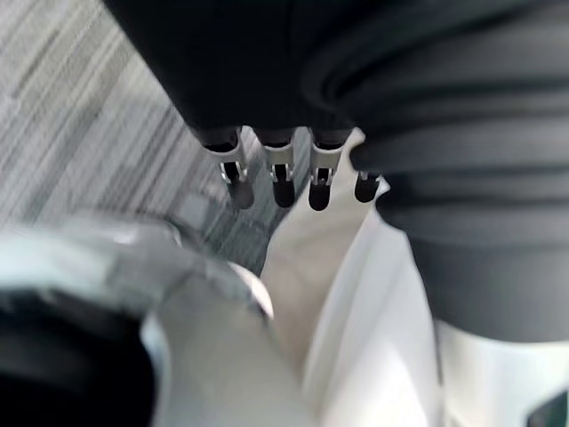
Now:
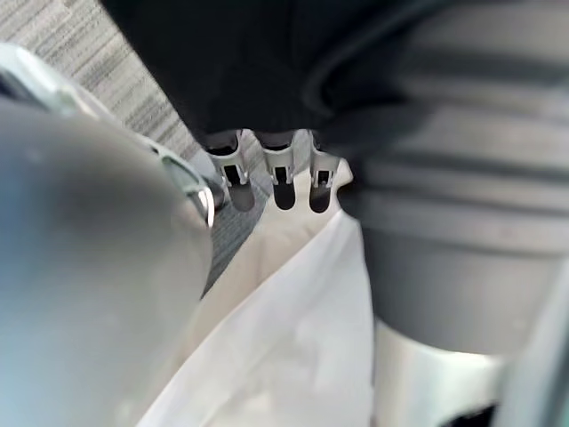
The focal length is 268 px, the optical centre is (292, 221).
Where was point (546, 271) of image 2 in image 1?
out of view
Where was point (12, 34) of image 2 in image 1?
out of view
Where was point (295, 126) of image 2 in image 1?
on the gripper
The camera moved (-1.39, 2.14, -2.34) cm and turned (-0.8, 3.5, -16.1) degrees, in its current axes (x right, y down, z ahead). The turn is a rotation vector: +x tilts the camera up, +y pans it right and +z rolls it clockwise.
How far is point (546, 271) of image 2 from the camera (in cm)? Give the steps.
Match in image 1: out of view, so can't triangulate
Depth ≈ 6.0 cm
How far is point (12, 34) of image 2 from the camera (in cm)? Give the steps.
Match in image 1: out of view, so can't triangulate
Depth ≈ 62.9 cm
